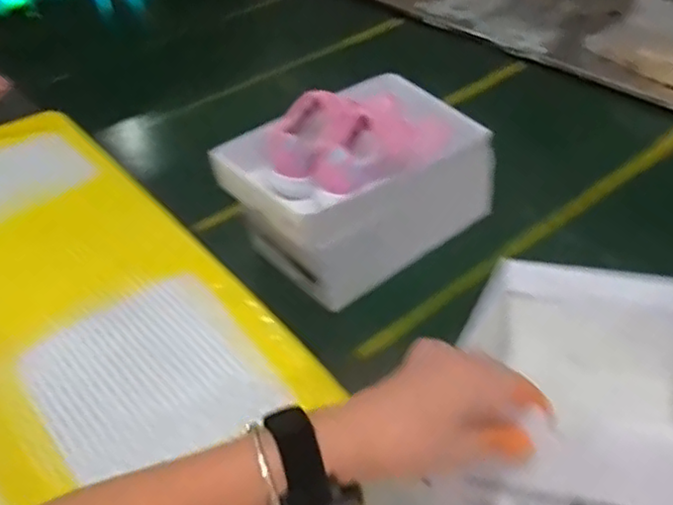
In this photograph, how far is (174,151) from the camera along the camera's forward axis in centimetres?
134.5

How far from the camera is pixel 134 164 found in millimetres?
1334

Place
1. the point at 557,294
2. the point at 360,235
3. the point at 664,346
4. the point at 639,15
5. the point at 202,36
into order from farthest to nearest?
the point at 202,36
the point at 639,15
the point at 360,235
the point at 557,294
the point at 664,346

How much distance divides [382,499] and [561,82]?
0.924 m

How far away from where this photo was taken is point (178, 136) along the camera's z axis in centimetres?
135.5

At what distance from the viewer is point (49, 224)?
0.919 m

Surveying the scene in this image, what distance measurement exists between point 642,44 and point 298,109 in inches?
27.59

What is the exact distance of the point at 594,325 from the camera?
620 mm

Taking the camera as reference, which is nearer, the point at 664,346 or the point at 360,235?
the point at 664,346

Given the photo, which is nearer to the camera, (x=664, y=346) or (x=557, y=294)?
(x=664, y=346)

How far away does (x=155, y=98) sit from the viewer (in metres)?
1.651

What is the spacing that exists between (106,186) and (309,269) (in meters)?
0.351

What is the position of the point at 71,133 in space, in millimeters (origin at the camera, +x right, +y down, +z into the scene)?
(-444, -200, 1145)

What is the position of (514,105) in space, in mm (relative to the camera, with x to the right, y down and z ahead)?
(338, -278, 1227)

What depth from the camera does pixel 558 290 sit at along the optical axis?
2.119 ft

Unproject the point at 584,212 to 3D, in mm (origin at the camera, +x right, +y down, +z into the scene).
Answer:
(346, -56, 889)

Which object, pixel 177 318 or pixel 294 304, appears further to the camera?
pixel 294 304

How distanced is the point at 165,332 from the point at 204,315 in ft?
0.142

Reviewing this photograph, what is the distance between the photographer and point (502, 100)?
1235 millimetres

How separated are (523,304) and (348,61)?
91.0cm

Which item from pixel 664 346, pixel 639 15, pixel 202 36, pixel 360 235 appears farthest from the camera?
pixel 202 36

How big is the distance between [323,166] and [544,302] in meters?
0.297

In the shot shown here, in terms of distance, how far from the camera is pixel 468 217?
876 mm
